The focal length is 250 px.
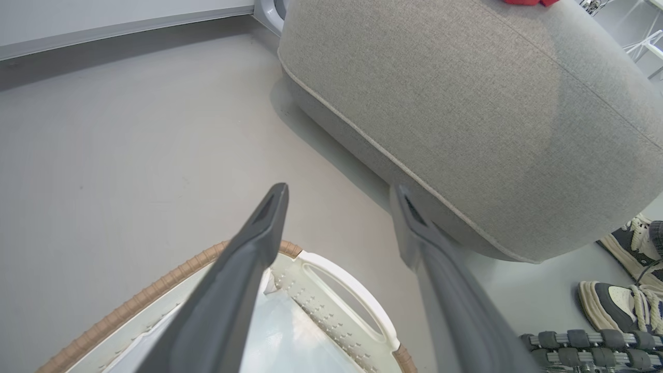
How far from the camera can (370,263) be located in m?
0.416

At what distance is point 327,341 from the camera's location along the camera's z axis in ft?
0.898

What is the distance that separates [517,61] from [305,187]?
340 mm

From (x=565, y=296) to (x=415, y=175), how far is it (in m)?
0.486

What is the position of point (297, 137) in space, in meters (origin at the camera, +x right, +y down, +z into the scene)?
(-0.068, -0.084, 0.509)

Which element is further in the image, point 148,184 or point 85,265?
point 148,184

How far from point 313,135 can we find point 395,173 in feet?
0.652

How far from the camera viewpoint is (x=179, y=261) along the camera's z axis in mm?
320

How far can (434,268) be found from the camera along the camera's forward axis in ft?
0.225

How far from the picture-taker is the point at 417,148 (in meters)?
0.361

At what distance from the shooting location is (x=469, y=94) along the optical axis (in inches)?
11.40

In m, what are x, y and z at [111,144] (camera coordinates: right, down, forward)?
(-0.331, -0.052, 0.369)

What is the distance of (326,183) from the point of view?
47.2cm

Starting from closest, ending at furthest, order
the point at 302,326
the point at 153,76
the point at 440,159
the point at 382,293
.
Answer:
the point at 302,326 → the point at 440,159 → the point at 382,293 → the point at 153,76

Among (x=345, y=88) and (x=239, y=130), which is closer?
(x=345, y=88)

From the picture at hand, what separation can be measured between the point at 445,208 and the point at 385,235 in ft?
0.383

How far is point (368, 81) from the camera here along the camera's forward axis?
1.146 feet

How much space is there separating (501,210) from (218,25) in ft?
2.405

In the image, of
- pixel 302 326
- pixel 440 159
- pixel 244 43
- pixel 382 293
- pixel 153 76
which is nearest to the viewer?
pixel 302 326

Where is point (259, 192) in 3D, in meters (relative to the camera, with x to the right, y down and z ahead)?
(-0.118, 0.023, 0.415)

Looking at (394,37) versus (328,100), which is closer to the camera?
(394,37)

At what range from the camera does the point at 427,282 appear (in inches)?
2.73

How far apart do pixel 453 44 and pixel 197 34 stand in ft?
1.878
